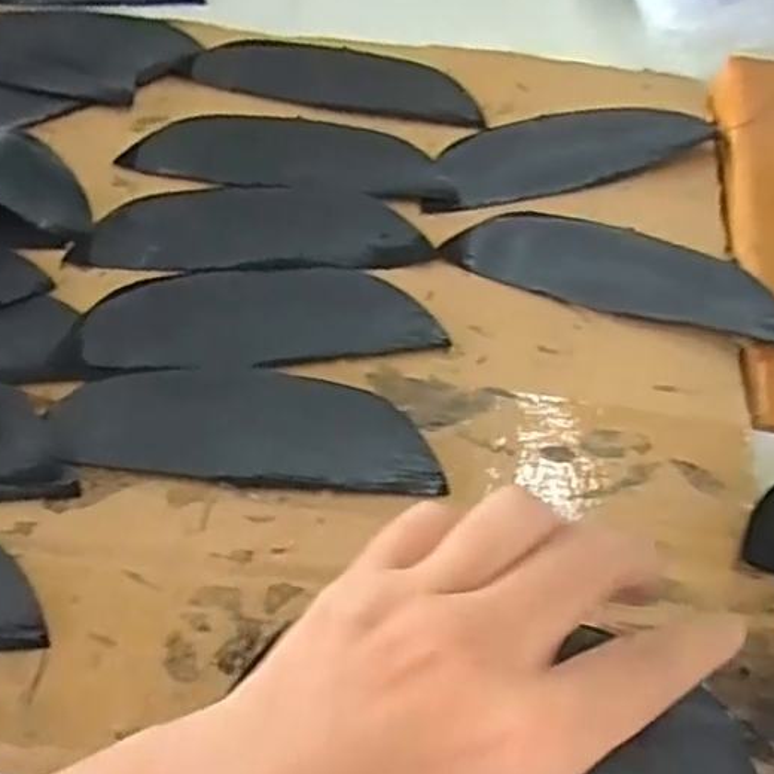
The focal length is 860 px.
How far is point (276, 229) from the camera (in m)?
0.358
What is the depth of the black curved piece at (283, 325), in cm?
33.4
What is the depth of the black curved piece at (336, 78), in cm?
41.4
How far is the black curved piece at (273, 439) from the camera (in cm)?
31.0
